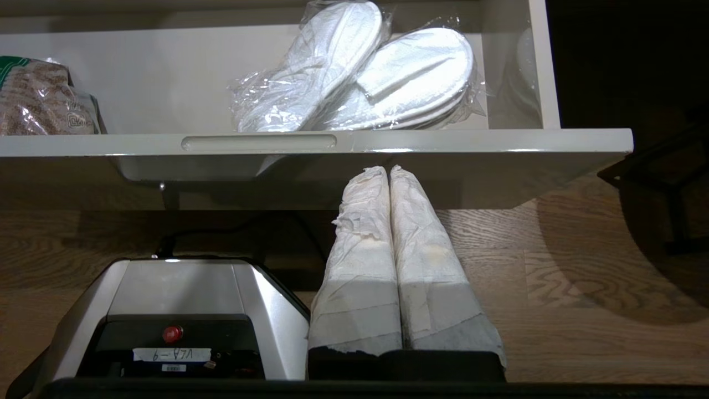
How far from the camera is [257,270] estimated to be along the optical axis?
598 millimetres

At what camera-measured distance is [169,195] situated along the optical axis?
0.391 metres

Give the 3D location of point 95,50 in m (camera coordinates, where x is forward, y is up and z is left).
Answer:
(0.543, 0.234, 0.404)

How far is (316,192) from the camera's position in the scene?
14.71 inches

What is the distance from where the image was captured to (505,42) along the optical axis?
0.411 meters

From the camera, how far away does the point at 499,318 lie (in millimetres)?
787

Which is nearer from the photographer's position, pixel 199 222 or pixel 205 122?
pixel 205 122

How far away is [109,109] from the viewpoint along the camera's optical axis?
1.716ft

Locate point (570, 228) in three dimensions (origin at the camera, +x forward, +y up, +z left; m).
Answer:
(0.823, -0.064, -0.502)

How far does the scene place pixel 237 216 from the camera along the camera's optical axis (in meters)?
0.881

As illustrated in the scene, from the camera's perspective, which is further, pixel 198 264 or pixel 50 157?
pixel 198 264

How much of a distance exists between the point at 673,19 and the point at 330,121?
3.550 feet

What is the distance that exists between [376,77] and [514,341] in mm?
652

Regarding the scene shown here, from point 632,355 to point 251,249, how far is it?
2.964ft

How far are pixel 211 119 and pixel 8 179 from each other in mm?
233

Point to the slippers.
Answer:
[364,76]

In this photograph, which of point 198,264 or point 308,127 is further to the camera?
point 198,264

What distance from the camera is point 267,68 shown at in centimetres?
52.3
